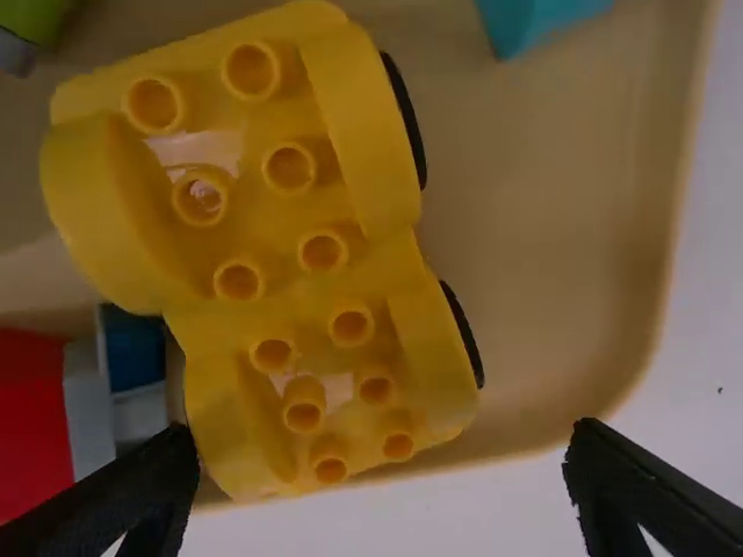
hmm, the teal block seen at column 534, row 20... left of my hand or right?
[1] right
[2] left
1
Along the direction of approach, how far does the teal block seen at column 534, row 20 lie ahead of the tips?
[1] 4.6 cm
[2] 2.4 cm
2
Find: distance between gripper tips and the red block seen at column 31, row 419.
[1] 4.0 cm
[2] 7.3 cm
2
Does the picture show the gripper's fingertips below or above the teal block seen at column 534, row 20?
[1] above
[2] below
2
